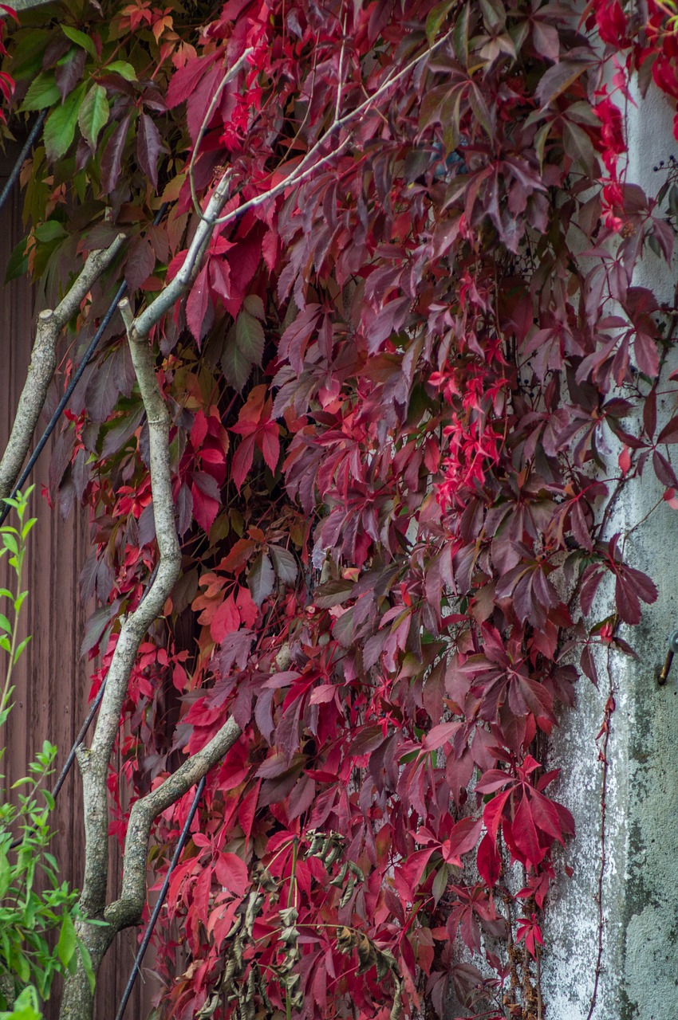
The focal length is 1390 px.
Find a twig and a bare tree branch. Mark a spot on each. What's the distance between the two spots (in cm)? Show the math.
Twig: pixel (317, 145), depth ≈ 156.9 cm
Bare tree branch: pixel (147, 817), depth ≈ 162.1 cm
Gap in the image plane ≈ 79.5 cm
Depth gap = 162.1 - 156.9 = 5.2 cm
Distance = √(gap in the image plane² + depth gap²) = √(79.5² + 5.2²) = 79.7 cm
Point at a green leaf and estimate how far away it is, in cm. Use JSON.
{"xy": [62, 124], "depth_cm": 186.0}
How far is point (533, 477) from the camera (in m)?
1.580
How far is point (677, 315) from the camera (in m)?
1.582
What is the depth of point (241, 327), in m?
1.902
